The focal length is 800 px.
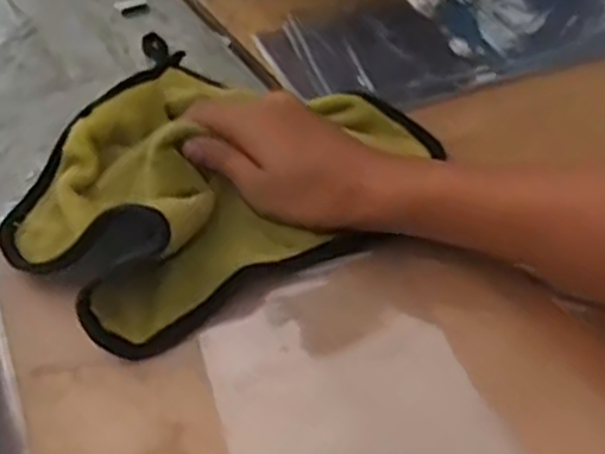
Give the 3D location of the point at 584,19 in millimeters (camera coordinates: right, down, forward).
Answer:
(225, -166, 634)

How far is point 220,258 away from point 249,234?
0.02 m

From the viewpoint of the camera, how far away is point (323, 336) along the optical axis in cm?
39.7

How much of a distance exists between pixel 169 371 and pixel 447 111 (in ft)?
0.91

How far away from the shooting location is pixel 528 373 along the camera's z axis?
37.2 centimetres

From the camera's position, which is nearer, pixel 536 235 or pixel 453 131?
pixel 536 235

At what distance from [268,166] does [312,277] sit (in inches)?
2.57

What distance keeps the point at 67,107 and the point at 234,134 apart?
0.21m

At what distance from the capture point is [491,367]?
37.4 centimetres

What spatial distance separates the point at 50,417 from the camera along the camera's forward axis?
1.215ft

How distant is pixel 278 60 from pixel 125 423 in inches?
13.47

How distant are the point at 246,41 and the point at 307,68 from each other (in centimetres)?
8.5

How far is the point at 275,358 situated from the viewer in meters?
0.39

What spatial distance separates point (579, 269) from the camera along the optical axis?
0.37 m

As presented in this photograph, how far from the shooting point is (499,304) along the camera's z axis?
0.40 m

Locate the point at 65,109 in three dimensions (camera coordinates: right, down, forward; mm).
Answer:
(-175, -87, 593)

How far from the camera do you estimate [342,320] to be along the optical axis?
40.3cm

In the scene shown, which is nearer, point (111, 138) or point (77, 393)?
point (77, 393)

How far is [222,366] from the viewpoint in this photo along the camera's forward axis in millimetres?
389

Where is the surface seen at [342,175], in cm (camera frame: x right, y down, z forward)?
(2.1, -2.7, 41.4)

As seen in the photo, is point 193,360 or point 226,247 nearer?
point 193,360

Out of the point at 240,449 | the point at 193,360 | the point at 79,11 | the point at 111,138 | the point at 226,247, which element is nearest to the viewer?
the point at 240,449

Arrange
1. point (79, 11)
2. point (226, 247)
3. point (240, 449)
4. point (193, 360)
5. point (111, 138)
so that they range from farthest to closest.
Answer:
point (79, 11) > point (111, 138) > point (226, 247) > point (193, 360) > point (240, 449)
